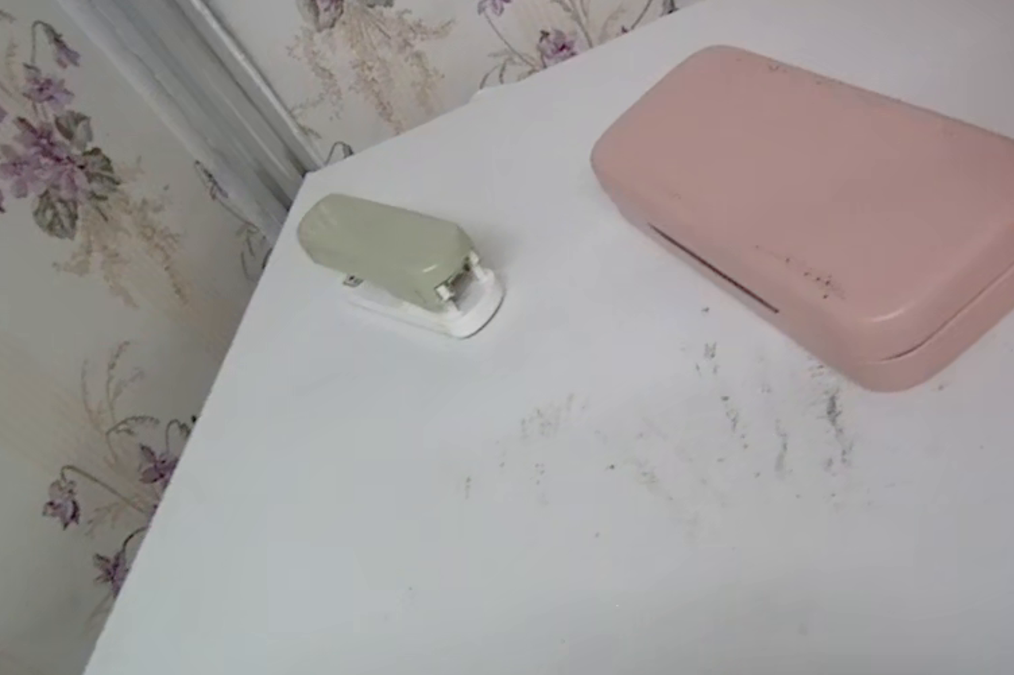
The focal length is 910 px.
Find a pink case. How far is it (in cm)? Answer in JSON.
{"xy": [870, 218], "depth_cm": 24.9}
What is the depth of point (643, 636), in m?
0.24
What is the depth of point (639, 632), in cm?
24.2
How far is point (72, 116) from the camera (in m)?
0.47
